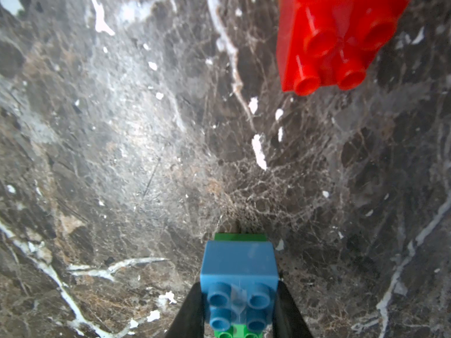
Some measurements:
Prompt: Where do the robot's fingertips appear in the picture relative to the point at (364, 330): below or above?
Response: above

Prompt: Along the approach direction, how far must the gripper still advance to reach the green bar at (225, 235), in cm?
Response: 3.1 cm

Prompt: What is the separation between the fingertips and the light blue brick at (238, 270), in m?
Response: 0.020 m

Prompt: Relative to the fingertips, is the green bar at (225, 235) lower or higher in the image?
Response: higher

